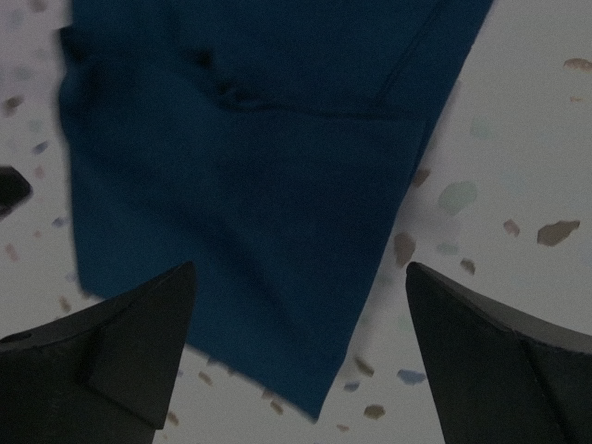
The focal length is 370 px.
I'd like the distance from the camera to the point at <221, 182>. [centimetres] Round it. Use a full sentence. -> In camera coordinates, the point at <221, 182> has a depth of 20 cm.
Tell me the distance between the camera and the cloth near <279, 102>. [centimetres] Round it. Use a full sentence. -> The camera is separated from the cloth near <279, 102> by 18 cm.
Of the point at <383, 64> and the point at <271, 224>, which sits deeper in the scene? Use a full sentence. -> Comparing the point at <383, 64> with the point at <271, 224>, the object at greater depth is the point at <271, 224>.
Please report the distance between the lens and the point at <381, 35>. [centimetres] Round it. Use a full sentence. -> Seen from the camera, the point at <381, 35> lies at a depth of 16 cm.
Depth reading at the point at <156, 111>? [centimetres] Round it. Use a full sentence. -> Judging by eye, the point at <156, 111> is 21 cm from the camera.
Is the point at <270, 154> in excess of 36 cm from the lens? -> No.
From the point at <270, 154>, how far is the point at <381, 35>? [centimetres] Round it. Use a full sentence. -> The real-world distance between the point at <270, 154> and the point at <381, 35> is approximately 8 cm.
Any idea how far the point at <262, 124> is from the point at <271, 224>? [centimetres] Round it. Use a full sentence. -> A straight line from the point at <262, 124> to the point at <271, 224> would be 5 cm long.
